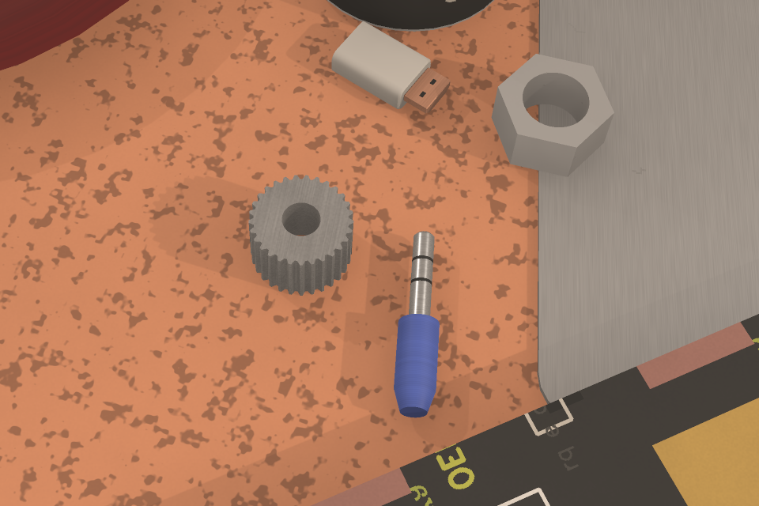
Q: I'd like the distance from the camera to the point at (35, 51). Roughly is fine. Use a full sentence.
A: From the lens, the point at (35, 51) is about 412 mm away.
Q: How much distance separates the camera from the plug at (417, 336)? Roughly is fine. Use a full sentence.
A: The estimated depth of the plug at (417, 336) from the camera is 382 mm.
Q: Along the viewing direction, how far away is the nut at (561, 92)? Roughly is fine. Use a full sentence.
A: The picture puts the nut at (561, 92) at a depth of 429 mm.
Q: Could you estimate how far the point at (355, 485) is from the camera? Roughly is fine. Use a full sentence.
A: The point at (355, 485) appears at a camera distance of 372 mm.
